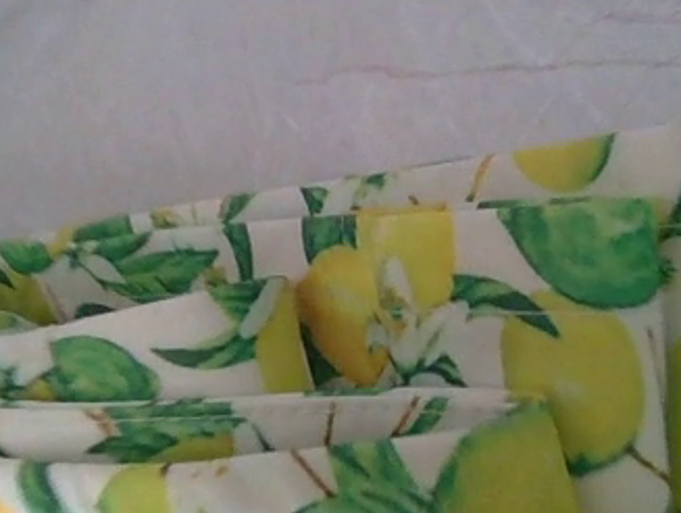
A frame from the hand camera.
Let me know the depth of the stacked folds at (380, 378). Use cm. roughly 11.4 centimeters
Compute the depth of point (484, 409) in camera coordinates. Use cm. roughly 9.8 centimeters
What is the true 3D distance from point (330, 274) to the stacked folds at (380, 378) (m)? roughly 0.018 meters
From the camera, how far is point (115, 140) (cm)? roughly 17.4 centimeters
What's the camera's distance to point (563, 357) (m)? roughly 0.099 meters
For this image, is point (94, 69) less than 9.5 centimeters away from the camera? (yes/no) no
